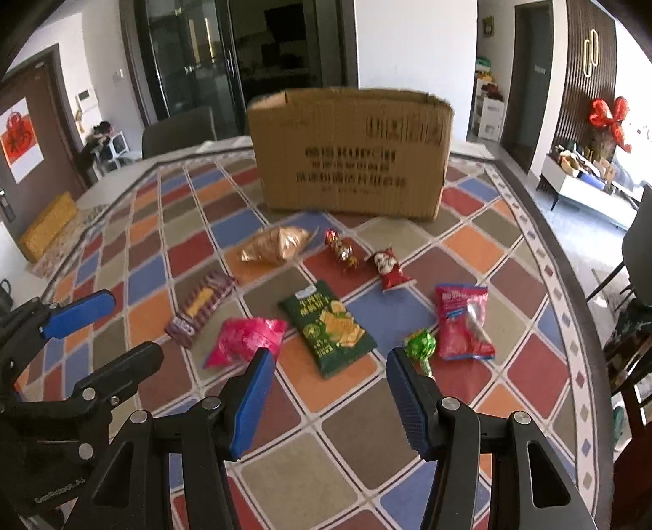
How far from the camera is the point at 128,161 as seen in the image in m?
1.464

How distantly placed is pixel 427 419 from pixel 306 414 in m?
0.138

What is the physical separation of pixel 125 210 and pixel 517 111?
12.249 feet

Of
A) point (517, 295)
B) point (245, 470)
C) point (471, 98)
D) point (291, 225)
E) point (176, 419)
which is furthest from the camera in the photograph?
point (471, 98)

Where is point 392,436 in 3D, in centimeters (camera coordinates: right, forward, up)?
(4.9, 15.7, -12.5)

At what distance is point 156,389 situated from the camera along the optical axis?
18.9 centimetres

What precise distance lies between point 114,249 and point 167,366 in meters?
0.308

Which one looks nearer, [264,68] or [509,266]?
[509,266]

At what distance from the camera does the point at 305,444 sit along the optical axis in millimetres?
158

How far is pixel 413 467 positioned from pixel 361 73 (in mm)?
1442

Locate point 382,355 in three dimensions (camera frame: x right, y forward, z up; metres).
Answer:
(0.048, 0.204, -0.075)

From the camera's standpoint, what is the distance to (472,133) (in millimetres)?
2784

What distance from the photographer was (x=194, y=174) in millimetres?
519

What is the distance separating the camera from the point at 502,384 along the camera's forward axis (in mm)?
169

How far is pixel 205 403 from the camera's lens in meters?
0.068

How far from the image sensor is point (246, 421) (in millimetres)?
68

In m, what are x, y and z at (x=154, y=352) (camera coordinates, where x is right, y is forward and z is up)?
(-0.086, 0.103, -0.041)

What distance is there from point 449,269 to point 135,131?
226.6 centimetres

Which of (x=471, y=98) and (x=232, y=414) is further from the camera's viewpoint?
(x=471, y=98)

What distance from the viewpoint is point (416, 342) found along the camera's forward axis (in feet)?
0.614

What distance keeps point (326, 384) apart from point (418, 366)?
78 mm

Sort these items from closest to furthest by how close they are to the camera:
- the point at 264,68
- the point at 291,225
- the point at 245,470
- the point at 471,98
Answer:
the point at 245,470 → the point at 291,225 → the point at 471,98 → the point at 264,68

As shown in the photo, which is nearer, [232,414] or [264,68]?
[232,414]
